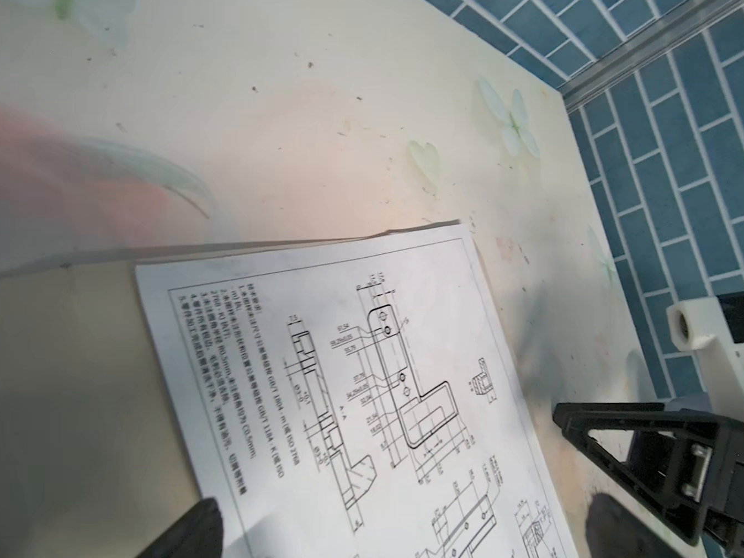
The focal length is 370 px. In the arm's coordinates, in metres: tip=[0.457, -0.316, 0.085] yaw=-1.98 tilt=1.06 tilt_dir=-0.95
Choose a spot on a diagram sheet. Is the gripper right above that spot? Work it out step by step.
Diagram sheet: pixel (336, 359)
Where the gripper would land: (274, 492)
Error right in the image ~ 0.024 m
Error up in the image ~ 0.051 m
Image right, in the arm's axes = (cos(yaw), sin(yaw)) = (cos(-1.98), sin(-1.98)) = (-0.398, -0.917)
Image up, in the arm's axes = (-sin(yaw), cos(yaw)) = (0.917, -0.398)
Move = error right * image right + error up * image up = 0.024 * (-0.398, -0.917) + 0.051 * (0.917, -0.398) = (0.037, -0.042) m
New position = tip + move = (0.457, -0.316) + (0.037, -0.042) = (0.494, -0.358) m
Distance to move = sqrt(0.037**2 + (-0.042)**2) = 0.056 m
Lined up (within 0.02 m)? 0.056 >= 0.02, so no
